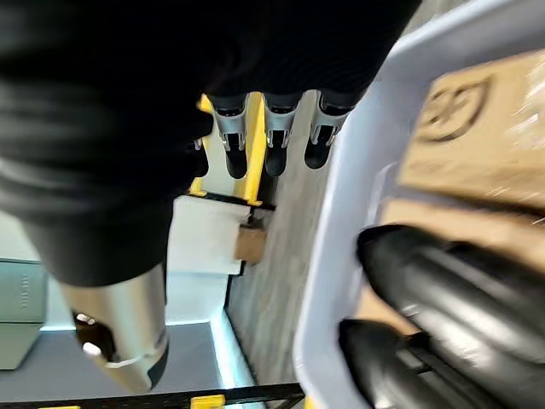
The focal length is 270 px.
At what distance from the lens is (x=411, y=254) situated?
0.341m

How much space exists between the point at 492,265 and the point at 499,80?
17.2 centimetres

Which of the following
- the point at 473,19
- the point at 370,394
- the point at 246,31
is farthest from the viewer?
the point at 370,394

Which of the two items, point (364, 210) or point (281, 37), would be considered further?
point (364, 210)

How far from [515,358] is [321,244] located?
0.255 metres

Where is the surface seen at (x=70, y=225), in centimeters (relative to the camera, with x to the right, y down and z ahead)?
(-3.8, 0.4, 4.9)

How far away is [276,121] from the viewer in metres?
0.142

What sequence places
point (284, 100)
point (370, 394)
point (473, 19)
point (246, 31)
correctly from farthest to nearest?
1. point (370, 394)
2. point (473, 19)
3. point (284, 100)
4. point (246, 31)

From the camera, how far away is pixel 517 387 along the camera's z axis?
0.767ft

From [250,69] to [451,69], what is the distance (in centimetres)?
34.2

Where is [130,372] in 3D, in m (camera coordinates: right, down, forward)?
(-0.039, 0.046, 0.070)

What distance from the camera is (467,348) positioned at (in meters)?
0.274

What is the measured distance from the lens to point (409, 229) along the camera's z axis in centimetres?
35.2

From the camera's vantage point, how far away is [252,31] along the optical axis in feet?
0.191

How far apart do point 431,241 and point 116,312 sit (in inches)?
13.52

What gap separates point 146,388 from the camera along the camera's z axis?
76 millimetres

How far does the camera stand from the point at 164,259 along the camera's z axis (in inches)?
2.57

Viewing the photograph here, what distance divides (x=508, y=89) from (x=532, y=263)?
0.156 metres

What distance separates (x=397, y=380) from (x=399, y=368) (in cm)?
1.6

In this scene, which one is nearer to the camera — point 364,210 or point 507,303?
point 507,303

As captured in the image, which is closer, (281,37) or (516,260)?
(281,37)

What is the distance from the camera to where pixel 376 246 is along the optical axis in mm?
392

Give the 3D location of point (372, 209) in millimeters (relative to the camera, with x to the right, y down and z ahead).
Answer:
(153, 8, 423)
